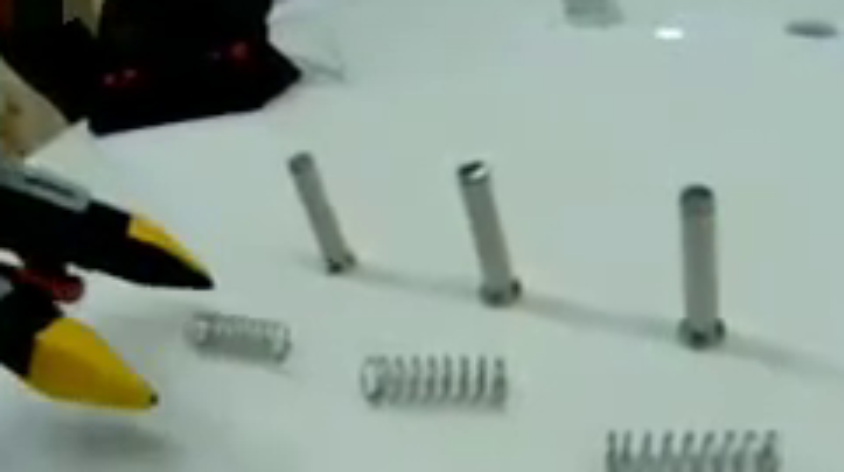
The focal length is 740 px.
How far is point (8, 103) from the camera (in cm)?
82.1
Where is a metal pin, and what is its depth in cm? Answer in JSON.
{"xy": [502, 288], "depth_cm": 28.7}
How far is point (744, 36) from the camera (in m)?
0.445
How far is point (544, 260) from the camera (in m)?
0.305
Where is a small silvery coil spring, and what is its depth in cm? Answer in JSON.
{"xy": [393, 382], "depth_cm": 26.2}
